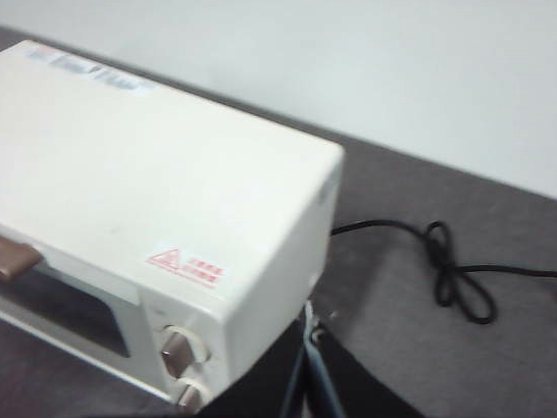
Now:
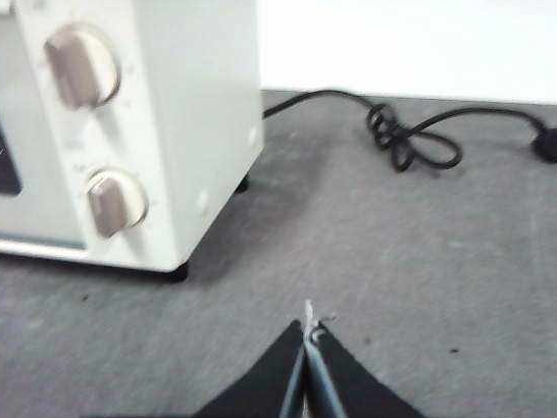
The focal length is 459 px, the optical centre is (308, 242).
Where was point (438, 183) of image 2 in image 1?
[468, 329]
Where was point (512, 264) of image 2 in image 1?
out of view
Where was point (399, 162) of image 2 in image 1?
[441, 297]
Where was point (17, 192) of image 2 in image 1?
[128, 357]
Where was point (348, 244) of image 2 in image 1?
hidden
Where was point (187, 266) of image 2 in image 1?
hidden
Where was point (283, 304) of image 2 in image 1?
out of view
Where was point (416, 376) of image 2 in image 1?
out of view
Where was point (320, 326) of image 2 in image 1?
on the gripper
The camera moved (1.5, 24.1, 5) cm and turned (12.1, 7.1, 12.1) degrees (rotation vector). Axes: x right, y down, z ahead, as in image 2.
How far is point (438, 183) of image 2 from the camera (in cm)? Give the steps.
Match in image 1: (468, 329)
Lens distortion: small
Without the rotation = (468, 329) rotated by (-12.1, -7.1, -12.1) degrees = (439, 398)
Parallax in y = 398 − 183 = 215 px
Pixels from centre = 398 − 242 = 156 px
Depth = (focal length × move down − pixels from centre × move ahead) / parallax = (459 × 24.1 − 156 × 5) / 215 = (11061.9 − 780) / 215 = 10281.9 / 215 = 47.8 cm
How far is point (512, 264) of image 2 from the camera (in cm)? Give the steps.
Match in image 1: out of view, so can't triangulate
Depth ≈ 36.0 cm
